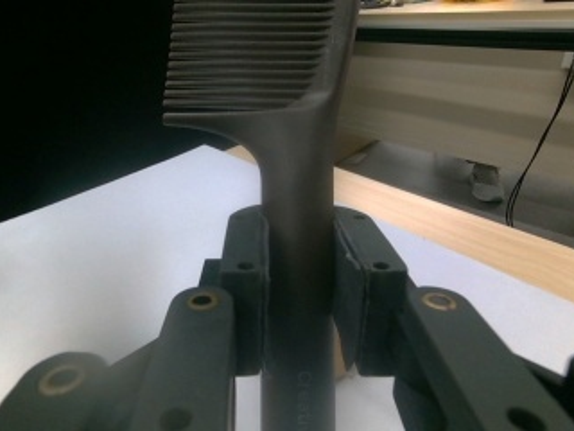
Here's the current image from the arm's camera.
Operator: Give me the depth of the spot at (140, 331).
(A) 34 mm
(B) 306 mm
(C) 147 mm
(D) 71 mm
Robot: B
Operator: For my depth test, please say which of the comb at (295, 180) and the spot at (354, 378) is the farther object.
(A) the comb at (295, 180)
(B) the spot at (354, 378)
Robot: B
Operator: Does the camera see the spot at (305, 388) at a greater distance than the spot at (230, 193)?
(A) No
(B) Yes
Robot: A
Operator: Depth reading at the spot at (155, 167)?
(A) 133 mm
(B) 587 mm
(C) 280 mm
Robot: B
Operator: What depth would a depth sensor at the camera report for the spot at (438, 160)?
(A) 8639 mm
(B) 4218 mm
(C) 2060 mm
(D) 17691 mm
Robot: C
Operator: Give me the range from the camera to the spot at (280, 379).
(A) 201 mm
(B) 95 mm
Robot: B
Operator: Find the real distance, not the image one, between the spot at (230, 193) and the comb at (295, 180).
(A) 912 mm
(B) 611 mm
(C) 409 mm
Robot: C
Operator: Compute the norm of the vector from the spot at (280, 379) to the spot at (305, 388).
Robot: 6 mm
